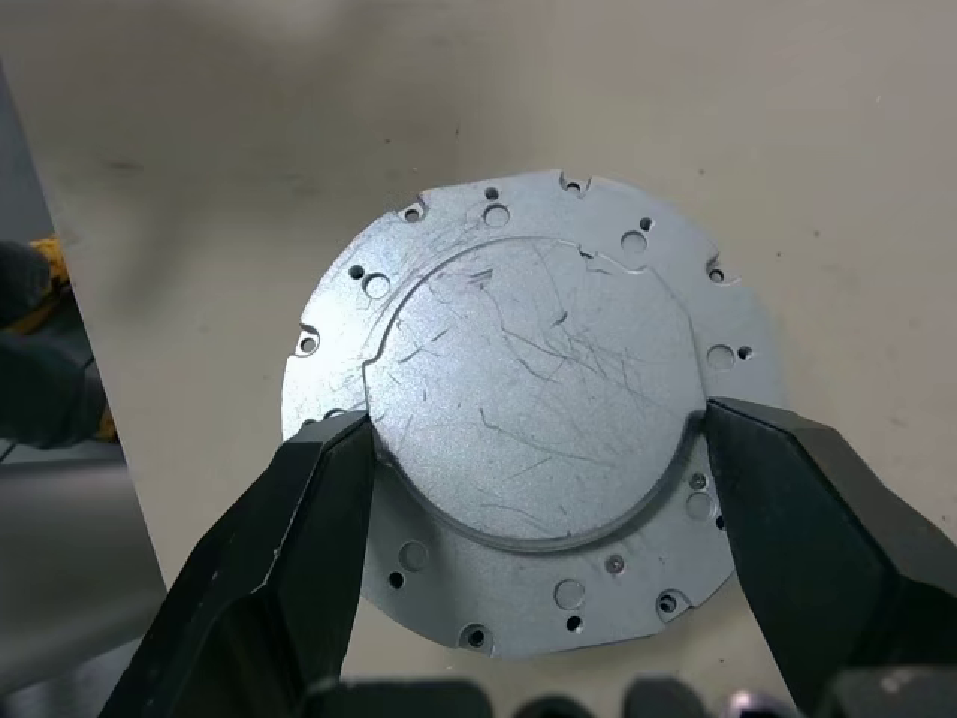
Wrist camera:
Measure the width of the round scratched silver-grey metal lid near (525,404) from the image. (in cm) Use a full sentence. The breadth of the round scratched silver-grey metal lid near (525,404) is about 7.3 centimeters.
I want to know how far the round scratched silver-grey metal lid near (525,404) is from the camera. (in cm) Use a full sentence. Along the camera's viewing axis, the round scratched silver-grey metal lid near (525,404) is 10.0 centimeters out.
